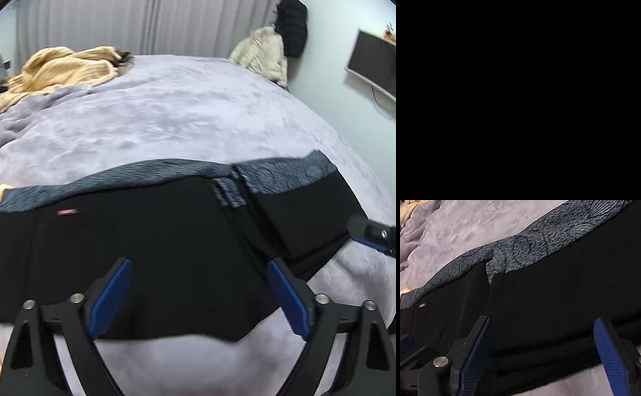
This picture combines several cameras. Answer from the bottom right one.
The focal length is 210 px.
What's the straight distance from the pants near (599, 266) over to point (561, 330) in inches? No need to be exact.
Approximately 2 inches.
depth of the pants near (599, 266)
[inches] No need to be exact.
Approximately 6 inches.
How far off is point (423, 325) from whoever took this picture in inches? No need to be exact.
Approximately 14 inches.
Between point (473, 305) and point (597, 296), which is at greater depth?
Point (473, 305).
